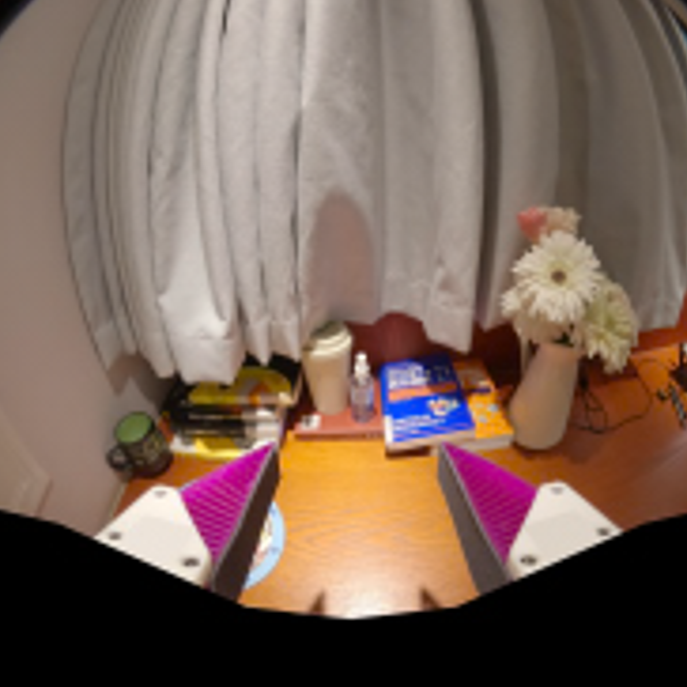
What distance is the spot at pixel x=519, y=507 from the camera at?
9.0 cm

Depth estimate for the spot at pixel x=451, y=552, please.
36.7 cm

Quick one: the spot at pixel x=183, y=213 or the spot at pixel x=175, y=379, which is farther out from the camera?
the spot at pixel x=175, y=379

closest to cam between the spot at pixel x=300, y=81 and the spot at pixel x=118, y=462?
the spot at pixel x=300, y=81

camera to the spot at pixel x=258, y=371 distance pls
60.3 cm

